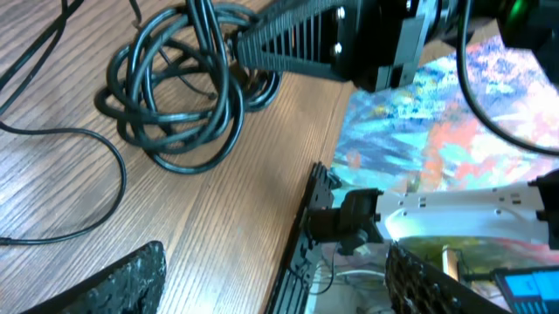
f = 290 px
To reach the coil at [175, 96], the hand has to go left.
